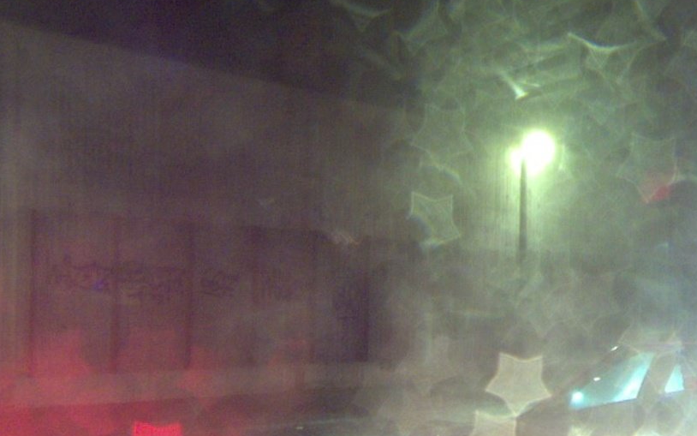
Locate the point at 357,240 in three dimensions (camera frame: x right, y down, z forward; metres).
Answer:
(0.16, 0.36, 14.02)

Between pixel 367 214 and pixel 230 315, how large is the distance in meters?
3.01

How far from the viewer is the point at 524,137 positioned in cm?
1668

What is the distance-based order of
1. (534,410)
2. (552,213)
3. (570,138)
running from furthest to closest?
1. (570,138)
2. (552,213)
3. (534,410)

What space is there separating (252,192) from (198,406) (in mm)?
3330

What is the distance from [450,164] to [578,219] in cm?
378

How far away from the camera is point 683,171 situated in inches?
855

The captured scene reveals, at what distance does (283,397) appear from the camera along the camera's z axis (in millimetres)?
12358

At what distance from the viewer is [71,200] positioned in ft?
37.0

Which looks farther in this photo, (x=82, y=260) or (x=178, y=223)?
(x=178, y=223)

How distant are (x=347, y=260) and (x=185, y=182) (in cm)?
301

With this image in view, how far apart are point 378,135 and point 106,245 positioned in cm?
498

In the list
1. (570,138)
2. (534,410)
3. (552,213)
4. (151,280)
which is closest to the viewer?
(534,410)

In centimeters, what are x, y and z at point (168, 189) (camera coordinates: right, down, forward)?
(-245, -35, 1207)

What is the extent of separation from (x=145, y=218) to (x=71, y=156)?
1207 millimetres

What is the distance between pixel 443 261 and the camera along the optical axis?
15205 millimetres

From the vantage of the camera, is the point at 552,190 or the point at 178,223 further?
the point at 552,190

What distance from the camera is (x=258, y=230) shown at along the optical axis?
42.2 ft

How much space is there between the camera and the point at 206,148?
40.9 ft

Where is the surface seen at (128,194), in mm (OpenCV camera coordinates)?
(-2899, -267, 11747)

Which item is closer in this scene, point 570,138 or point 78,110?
point 78,110

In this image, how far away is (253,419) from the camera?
10.1 meters

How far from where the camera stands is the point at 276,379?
42.3 ft
